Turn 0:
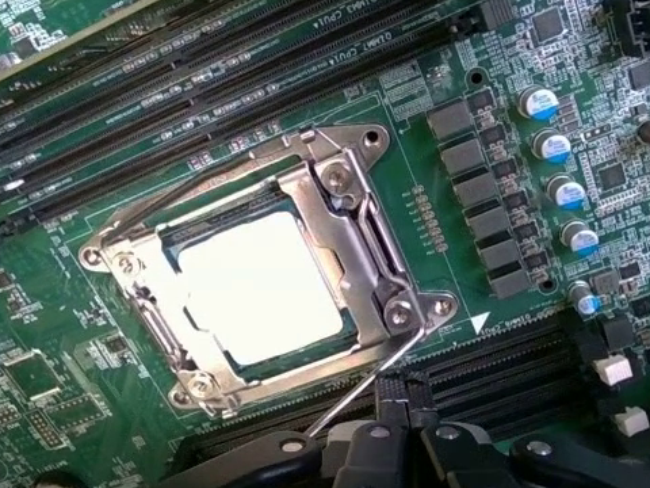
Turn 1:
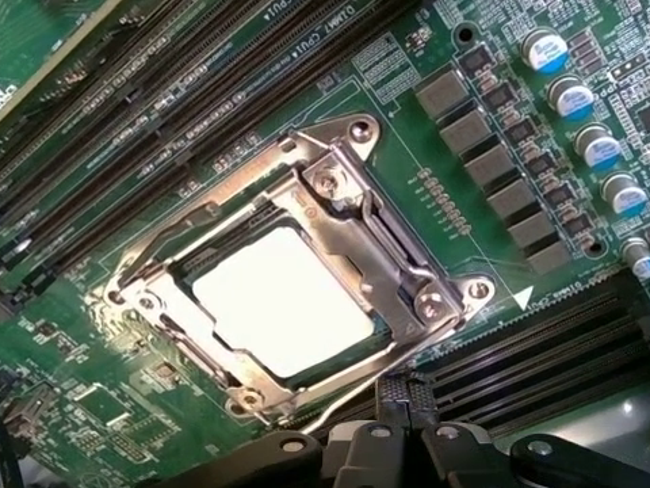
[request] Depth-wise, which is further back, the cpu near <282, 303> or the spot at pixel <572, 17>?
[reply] the cpu near <282, 303>
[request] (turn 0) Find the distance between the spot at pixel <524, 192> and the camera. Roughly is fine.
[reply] 15 cm
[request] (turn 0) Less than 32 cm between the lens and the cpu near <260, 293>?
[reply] yep
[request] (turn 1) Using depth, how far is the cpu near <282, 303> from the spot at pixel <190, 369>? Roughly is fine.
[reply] 5 cm
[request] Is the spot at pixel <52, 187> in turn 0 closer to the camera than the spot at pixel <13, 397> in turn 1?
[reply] yep
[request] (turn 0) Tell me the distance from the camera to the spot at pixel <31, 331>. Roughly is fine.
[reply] 18 cm
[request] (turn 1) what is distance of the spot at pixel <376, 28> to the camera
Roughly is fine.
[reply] 11 cm
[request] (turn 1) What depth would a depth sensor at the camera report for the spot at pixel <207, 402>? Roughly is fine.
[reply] 19 cm
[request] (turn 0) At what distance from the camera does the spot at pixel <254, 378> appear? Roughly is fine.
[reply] 17 cm
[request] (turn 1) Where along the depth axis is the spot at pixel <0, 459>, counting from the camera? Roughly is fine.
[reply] 18 cm
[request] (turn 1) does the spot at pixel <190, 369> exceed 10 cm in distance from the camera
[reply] yep
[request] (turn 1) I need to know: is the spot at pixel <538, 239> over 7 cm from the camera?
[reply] yep
